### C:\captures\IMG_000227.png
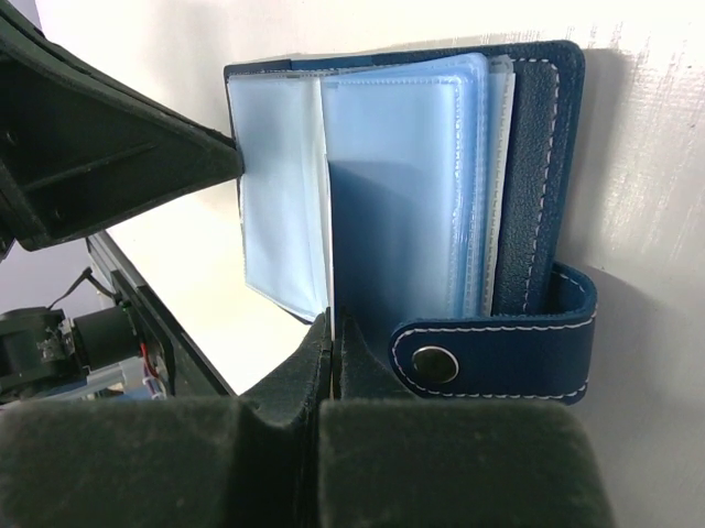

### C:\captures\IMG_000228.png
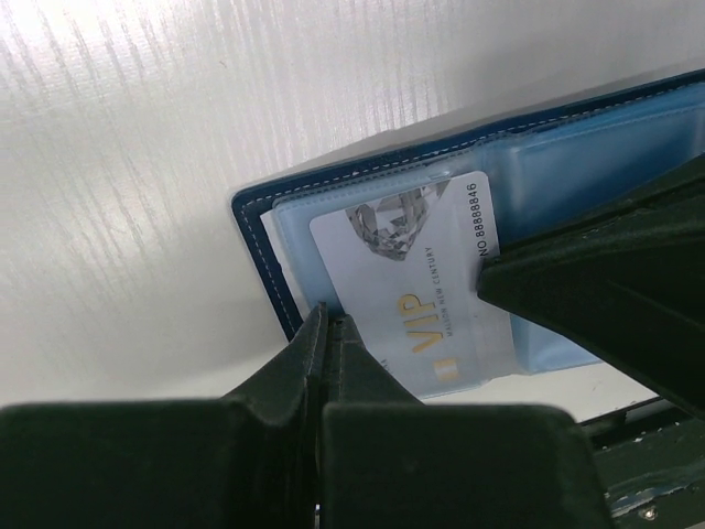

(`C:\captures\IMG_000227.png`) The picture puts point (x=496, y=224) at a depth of 0.095 m.
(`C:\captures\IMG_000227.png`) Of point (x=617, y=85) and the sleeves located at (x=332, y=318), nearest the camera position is point (x=617, y=85).
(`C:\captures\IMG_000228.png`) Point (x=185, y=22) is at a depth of 0.106 m.
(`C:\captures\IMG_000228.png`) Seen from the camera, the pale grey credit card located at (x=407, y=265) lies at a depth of 0.142 m.
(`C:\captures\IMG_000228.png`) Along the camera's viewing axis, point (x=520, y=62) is 0.129 m out.
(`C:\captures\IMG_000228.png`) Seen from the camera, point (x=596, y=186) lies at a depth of 0.136 m.
